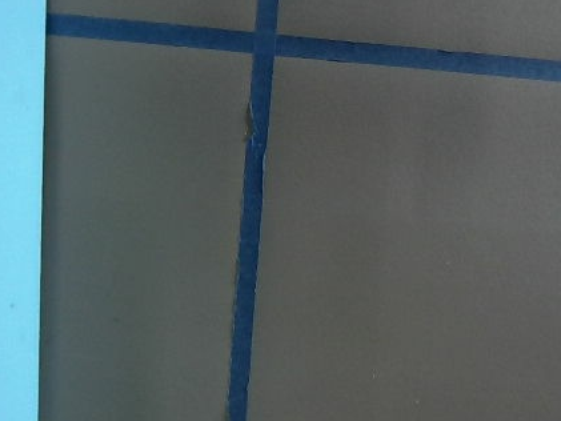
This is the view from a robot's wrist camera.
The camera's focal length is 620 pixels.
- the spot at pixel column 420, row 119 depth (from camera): 0.301 m
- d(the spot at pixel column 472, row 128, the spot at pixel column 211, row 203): 0.134 m
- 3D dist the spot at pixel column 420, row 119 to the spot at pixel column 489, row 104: 0.035 m
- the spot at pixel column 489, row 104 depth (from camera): 0.301 m
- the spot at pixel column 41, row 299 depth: 0.303 m
